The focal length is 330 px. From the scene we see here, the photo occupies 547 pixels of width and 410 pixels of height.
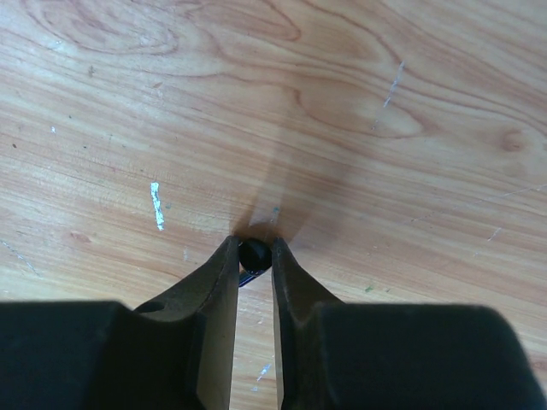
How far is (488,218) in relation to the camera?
0.437 ft

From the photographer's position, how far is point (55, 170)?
136mm

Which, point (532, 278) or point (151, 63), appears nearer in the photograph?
point (151, 63)

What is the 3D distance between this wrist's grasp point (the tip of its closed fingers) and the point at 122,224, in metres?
0.06

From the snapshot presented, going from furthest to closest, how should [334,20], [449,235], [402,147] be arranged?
[449,235] > [402,147] > [334,20]

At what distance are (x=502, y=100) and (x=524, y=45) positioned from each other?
0.02 metres

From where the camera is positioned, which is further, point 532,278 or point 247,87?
point 532,278

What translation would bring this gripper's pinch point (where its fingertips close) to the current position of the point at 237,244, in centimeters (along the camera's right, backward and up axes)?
(-0.7, 1.5, 0.3)

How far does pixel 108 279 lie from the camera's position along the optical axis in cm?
17.7

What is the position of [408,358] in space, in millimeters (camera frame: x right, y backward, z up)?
(13, -31, -15)

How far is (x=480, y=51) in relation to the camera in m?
0.10

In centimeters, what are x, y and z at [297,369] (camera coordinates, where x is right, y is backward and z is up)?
(0.4, -5.6, -2.8)

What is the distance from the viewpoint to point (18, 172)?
0.451 feet

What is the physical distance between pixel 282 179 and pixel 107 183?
0.07m

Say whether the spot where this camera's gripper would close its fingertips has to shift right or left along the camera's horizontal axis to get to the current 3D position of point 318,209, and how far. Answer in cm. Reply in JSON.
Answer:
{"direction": "right", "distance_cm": 2.6}

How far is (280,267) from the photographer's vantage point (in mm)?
106

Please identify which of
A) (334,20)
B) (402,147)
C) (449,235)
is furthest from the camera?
(449,235)

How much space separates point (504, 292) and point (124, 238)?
185 mm

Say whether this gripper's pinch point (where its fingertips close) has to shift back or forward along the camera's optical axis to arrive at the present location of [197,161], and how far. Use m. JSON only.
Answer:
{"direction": "back", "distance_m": 0.022}

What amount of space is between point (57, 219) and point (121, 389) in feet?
0.47

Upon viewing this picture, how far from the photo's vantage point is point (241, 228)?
0.481ft

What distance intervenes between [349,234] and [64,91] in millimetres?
122

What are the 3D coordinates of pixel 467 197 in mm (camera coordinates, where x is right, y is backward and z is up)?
(76, -128, 2)

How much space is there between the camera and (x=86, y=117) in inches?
4.72

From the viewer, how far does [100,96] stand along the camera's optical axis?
114mm
